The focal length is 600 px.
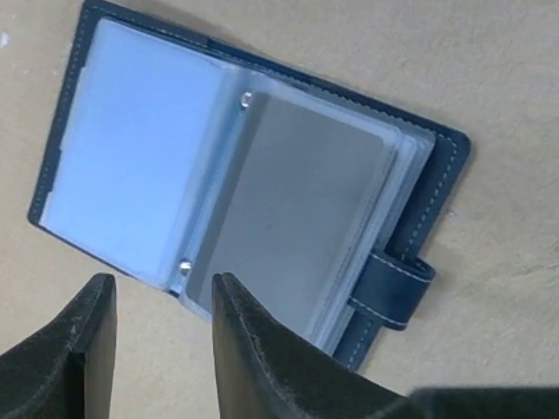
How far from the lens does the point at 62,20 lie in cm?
26.8

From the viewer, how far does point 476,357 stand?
20.7cm

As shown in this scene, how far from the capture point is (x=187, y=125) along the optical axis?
0.228 meters

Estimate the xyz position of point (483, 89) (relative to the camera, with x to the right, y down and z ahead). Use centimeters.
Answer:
(6.1, -3.7, 20.0)

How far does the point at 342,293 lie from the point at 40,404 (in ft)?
0.486

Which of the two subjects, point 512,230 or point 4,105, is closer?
point 512,230

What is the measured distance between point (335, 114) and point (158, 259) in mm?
92

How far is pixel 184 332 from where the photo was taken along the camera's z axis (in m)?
0.254

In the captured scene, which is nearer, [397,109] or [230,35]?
[397,109]

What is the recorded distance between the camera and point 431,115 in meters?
0.207

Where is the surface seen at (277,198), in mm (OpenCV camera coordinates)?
(-2, -4, 214)

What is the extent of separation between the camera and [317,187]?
20.7 cm

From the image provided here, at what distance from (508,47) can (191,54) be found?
0.105 metres

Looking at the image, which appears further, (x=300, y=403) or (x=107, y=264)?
(x=107, y=264)

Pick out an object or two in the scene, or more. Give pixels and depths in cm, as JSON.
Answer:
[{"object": "card holder", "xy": [235, 179], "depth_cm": 22.2}]

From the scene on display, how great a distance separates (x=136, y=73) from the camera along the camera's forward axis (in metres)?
0.232

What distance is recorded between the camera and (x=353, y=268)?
0.667ft

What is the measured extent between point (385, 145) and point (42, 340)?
0.430ft
